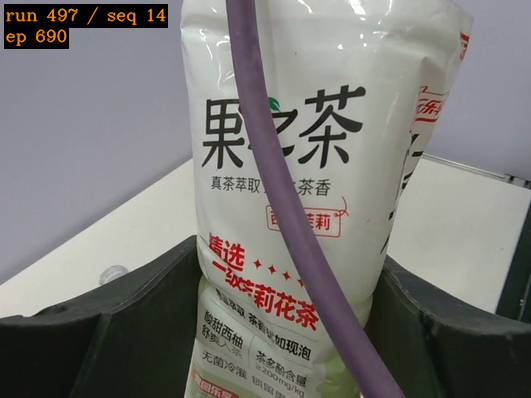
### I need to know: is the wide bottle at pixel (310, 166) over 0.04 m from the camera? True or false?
true

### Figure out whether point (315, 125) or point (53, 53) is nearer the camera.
The nearer one is point (315, 125).

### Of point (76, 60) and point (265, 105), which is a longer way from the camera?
Point (76, 60).

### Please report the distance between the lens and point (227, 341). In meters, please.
Around 0.114 m.

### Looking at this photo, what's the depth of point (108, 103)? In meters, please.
Its depth is about 0.691 m.

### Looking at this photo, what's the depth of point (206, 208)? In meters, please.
0.108 m from the camera.

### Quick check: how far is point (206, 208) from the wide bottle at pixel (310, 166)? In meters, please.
The distance is about 0.037 m.

